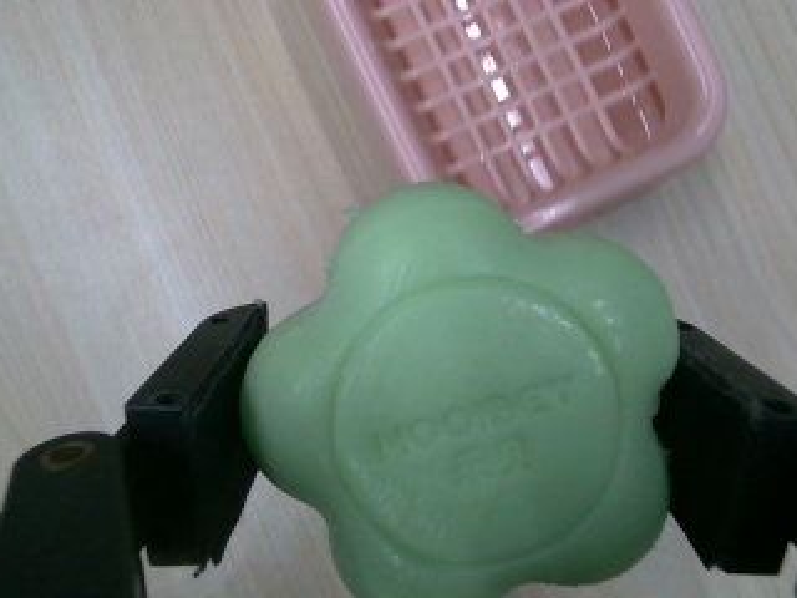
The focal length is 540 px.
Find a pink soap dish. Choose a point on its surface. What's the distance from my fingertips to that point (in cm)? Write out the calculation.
Where the fingertips would meet: at (430, 330), depth ≈ 11.2 cm
Pink soap dish: at (544, 100), depth ≈ 14.9 cm
Ahead = object depth − fingertip depth = 14.9 − 11.2 = 3.7 cm
Right of the fingertips ≈ 3.4 cm
Down from the fingertips ≈ -6.1 cm
Straight-line distance = √(ahead² + right² + down²) = √(3.7² + 3.4² + (-6.1)²) = 7.9 cm
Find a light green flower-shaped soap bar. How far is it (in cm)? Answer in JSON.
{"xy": [449, 392], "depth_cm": 6.7}
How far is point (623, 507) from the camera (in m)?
0.072
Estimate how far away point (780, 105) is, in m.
0.168
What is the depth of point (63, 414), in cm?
16.3
